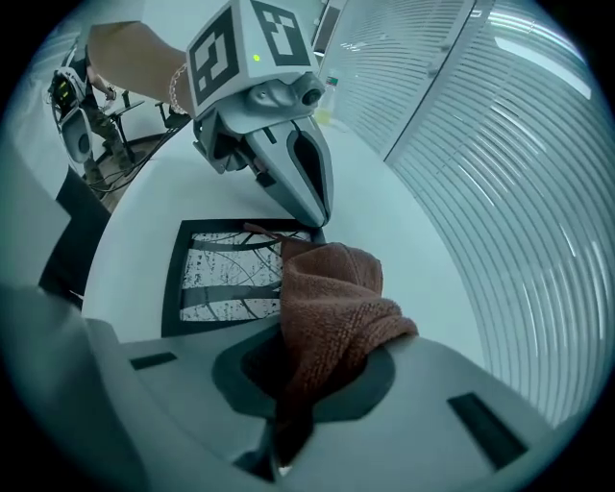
Input: From where this photo was taken, how far away is the spot at pixel x=310, y=139? I need it in inches. Number only.
Output: 5
Input: Estimate the distance from the camera to the spot at pixel x=393, y=184. I need it in inches. Number only.
Output: 13
Input: Length of the straight line joining the spot at pixel x=243, y=251 and the spot at pixel x=403, y=192? I need it in inches. Number only.
Output: 15
Input: Tell me which of the spot at pixel x=410, y=181 and the spot at pixel x=230, y=162 sits nearer to the lens.
Output: spot at pixel x=230, y=162
Input: Can you see whether the spot at pixel x=403, y=192 or the spot at pixel x=312, y=146 is farther from the camera?
Output: spot at pixel x=403, y=192
Input: What's the z-distance of the spot at pixel x=243, y=251 from the camera? I need it in inches. Number only.
Output: 5
Input: What distance separates the spot at pixel x=393, y=184 from the spot at pixel x=310, y=139? I need it in inches. Number only.
Output: 12
Input: Now find how far the spot at pixel x=312, y=146 is from the spot at pixel x=230, y=162. I need it in inches. Number only.
Output: 3
